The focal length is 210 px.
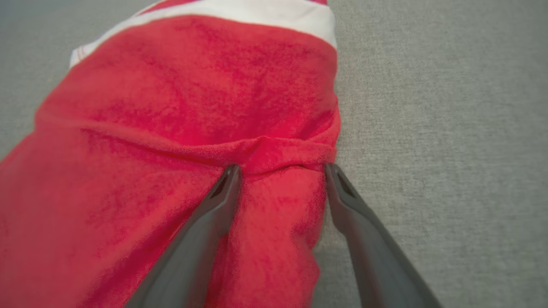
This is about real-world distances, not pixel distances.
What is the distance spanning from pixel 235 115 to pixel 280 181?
0.038 meters

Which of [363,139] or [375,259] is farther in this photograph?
[363,139]

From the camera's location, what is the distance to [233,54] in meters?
0.097

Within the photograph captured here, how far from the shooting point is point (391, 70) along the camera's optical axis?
0.426 ft

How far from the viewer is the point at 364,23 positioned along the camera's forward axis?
0.498 feet

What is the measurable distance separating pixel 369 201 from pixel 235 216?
63 millimetres

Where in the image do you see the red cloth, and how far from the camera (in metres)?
(192, 106), 0.100 metres

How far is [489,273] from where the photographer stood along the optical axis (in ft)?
0.274

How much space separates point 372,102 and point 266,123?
6.4 centimetres

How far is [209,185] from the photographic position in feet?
0.333

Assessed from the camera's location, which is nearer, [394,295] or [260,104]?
[394,295]

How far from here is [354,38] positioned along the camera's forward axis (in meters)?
0.146

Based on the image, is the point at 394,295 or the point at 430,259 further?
the point at 430,259

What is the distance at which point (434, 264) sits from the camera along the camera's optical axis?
87mm

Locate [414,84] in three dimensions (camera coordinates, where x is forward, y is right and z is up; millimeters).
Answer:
(123, 84, 40)

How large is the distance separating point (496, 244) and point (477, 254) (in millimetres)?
10

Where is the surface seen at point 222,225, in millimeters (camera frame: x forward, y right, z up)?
(82, -19, -28)

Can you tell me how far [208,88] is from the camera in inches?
3.87
